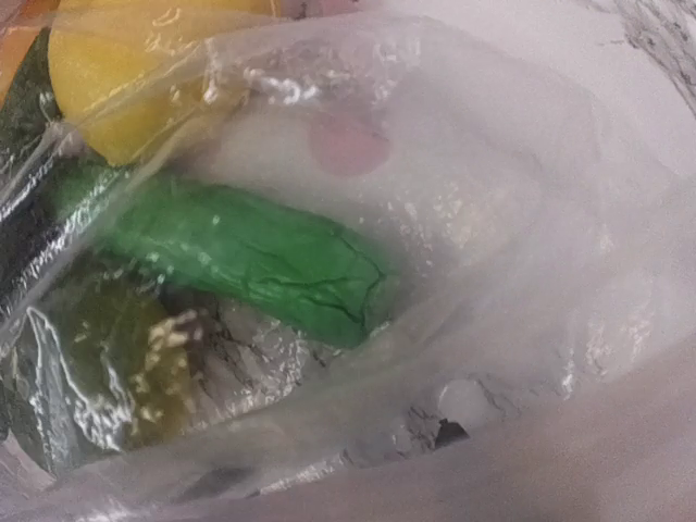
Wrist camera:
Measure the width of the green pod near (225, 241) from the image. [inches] 1.2 in
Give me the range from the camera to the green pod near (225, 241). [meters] 0.096 m
